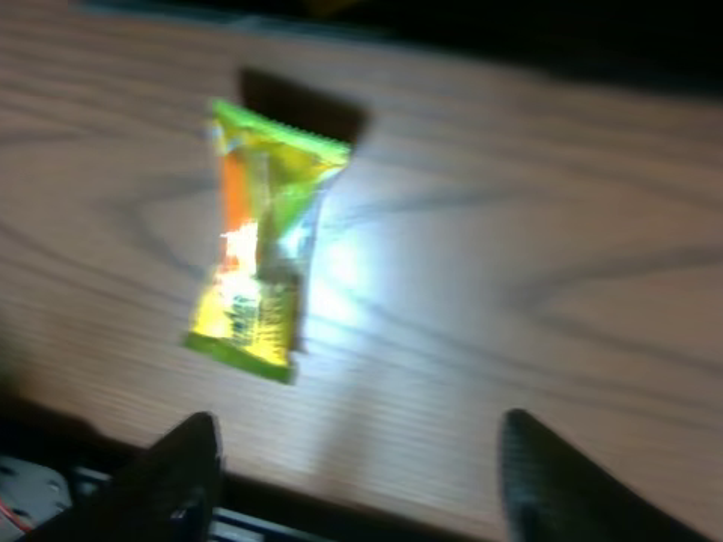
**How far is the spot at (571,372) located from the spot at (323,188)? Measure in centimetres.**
about 13.7 centimetres

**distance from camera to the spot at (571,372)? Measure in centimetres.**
about 22.0 centimetres

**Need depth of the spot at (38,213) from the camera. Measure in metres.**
about 0.250 metres

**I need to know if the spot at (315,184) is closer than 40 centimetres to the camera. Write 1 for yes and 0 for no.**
1

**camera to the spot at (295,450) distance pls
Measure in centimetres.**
about 27.8 centimetres

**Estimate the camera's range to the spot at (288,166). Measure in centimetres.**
about 18.4 centimetres

